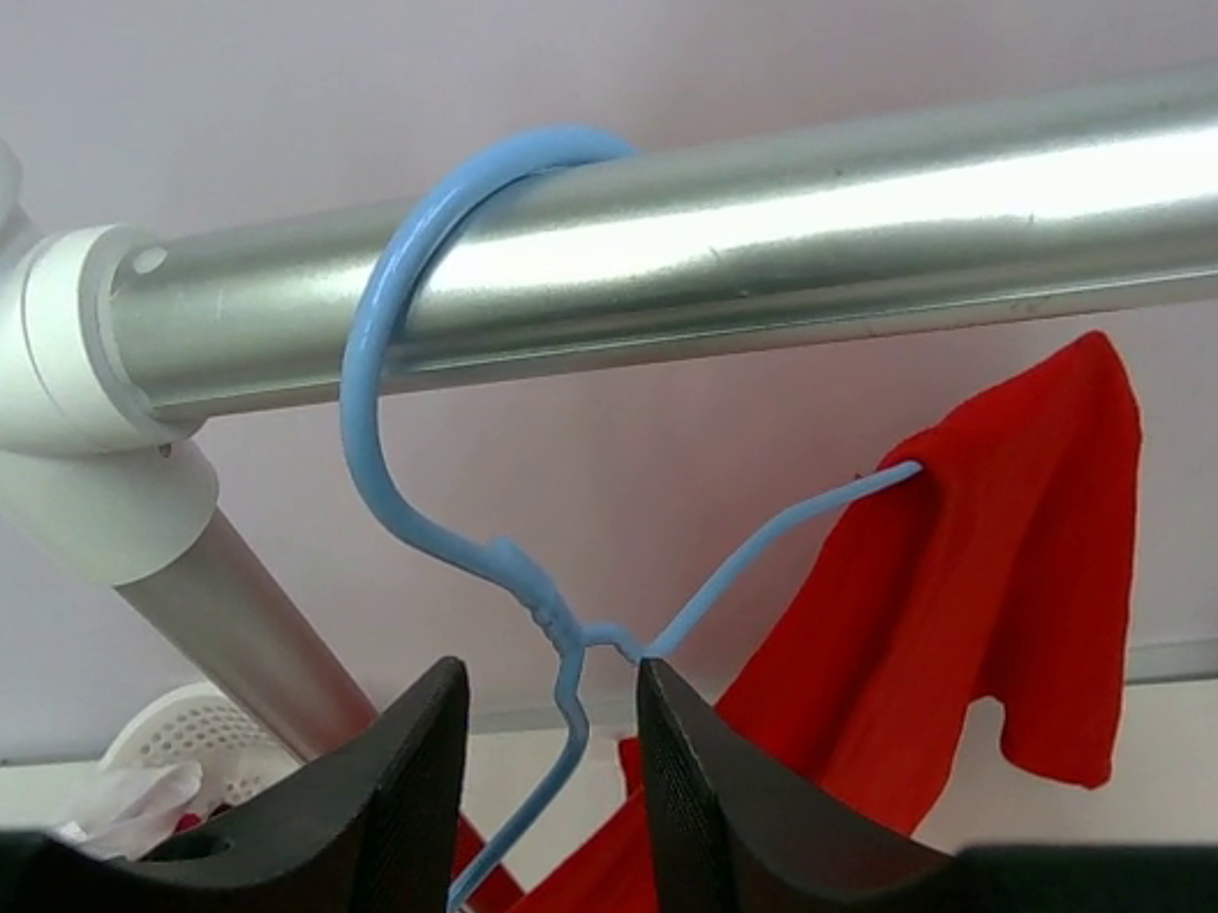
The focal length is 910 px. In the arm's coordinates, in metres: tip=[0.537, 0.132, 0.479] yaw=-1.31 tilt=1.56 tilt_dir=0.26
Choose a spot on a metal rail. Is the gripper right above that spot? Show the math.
Metal rail: at (784, 220)
Spot straight below the gripper: (555, 662)
Error right in the picture ≈ 0.045 m
Error up in the picture ≈ -0.008 m, ignoring height (the point only appears above the landing spot because of the viewpoint)
Picture right, in the arm's axes = (cos(yaw), sin(yaw)) = (cos(-1.31), sin(-1.31)) = (0.258, -0.966)
Picture up, in the arm's axes = (-sin(yaw), cos(yaw)) = (0.966, 0.258)
Move = error right × picture right + error up × picture up = 0.045 × (0.258, -0.966) + (-0.008) × (0.966, 0.258) = (0.004, -0.046) m
New position = tip + move = (0.537, 0.132) + (0.004, -0.046) = (0.541, 0.086) m
Distance to move = √(0.004² + (-0.046)²) = 0.046 m
Lined up (within 0.02 m)? 0.046 ≥ 0.02, so no
